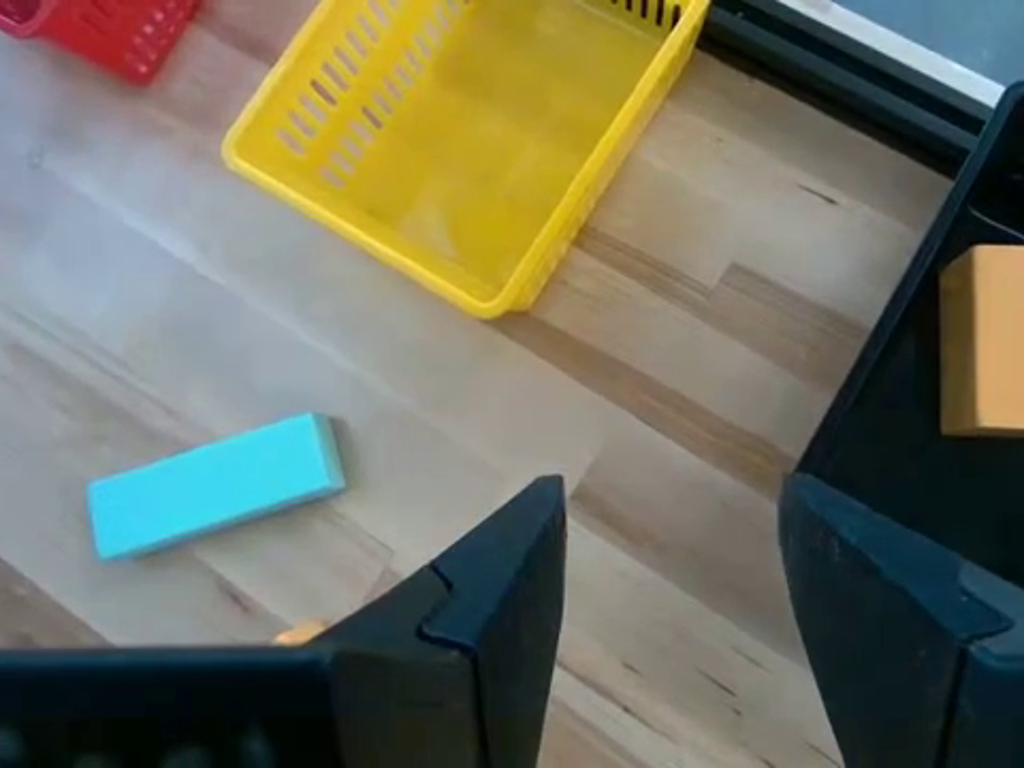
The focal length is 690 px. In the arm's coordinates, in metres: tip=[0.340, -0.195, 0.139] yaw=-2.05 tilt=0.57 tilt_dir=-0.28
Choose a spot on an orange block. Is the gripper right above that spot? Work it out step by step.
Orange block: at (1003, 338)
Going straight down, the gripper lands at: (692, 515)
Error right in the image ≈ 0.100 m
Error up in the image ≈ 0.055 m
Image right, in the arm's axes = (cos(yaw), sin(yaw)) = (cos(-2.05), sin(-2.05)) = (-0.461, -0.887)
Image up, in the arm's axes = (-sin(yaw), cos(yaw)) = (0.887, -0.461)
Move = error right × image right + error up × image up = 0.100 × (-0.461, -0.887) + 0.055 × (0.887, -0.461) = (0.003, -0.114) m
Goal = tip + move = (0.340, -0.195) + (0.003, -0.114) = (0.343, -0.309) m
Distance to move = √(0.003² + (-0.114)²) = 0.114 m
Lined up (within 0.02 m)? 0.114 ≥ 0.02, so no
